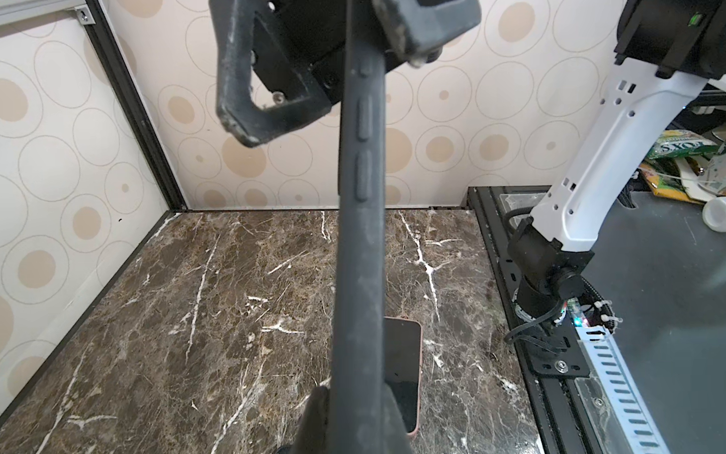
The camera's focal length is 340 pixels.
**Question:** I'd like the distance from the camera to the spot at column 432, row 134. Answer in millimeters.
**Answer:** 710 mm.

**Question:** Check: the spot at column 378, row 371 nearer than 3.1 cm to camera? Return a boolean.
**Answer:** False

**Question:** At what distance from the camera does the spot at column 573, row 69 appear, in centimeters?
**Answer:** 62.0 cm.

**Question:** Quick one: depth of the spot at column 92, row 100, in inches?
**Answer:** 24.3 in.

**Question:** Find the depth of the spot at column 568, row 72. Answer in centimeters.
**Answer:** 62.3 cm.

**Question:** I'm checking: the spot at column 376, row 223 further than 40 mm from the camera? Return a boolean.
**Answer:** True

